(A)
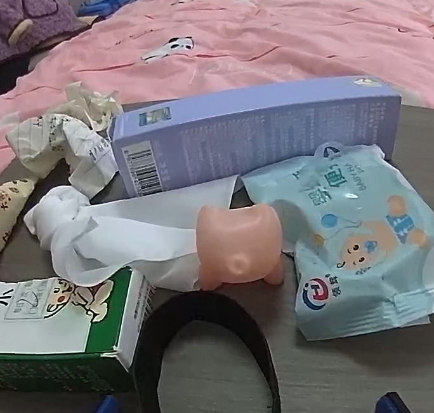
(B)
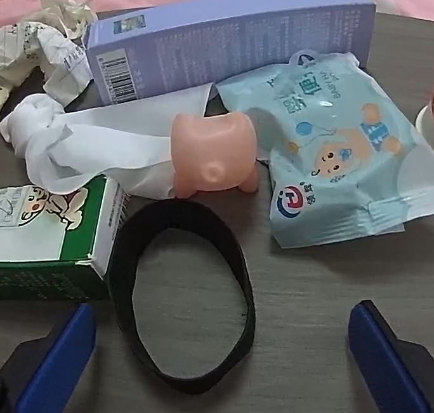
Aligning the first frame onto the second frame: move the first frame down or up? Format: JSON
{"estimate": "up"}
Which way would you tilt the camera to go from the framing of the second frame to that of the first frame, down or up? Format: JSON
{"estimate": "up"}
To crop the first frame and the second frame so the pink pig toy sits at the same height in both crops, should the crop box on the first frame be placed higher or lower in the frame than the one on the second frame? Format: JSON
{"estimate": "lower"}
